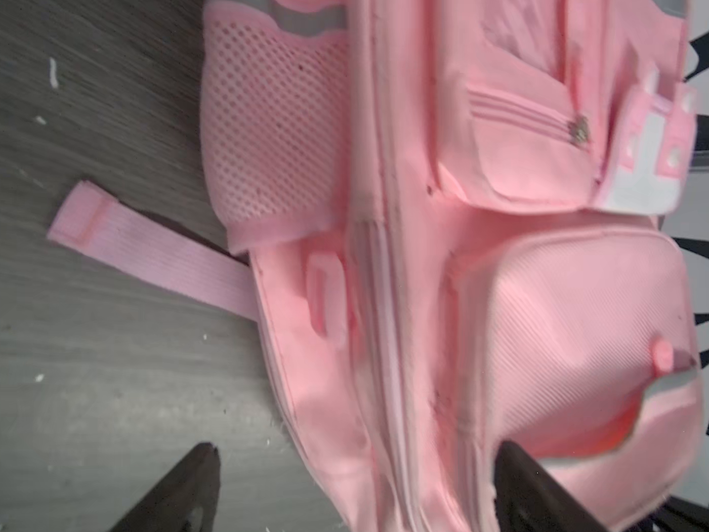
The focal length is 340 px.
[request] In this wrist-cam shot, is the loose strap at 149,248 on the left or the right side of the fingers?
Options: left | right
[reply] left
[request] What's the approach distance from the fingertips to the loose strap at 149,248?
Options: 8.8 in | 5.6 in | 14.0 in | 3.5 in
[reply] 3.5 in
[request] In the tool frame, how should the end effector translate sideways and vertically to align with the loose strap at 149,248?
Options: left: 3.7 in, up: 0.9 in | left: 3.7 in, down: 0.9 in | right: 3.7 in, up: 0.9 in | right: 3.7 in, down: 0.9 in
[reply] left: 3.7 in, up: 0.9 in
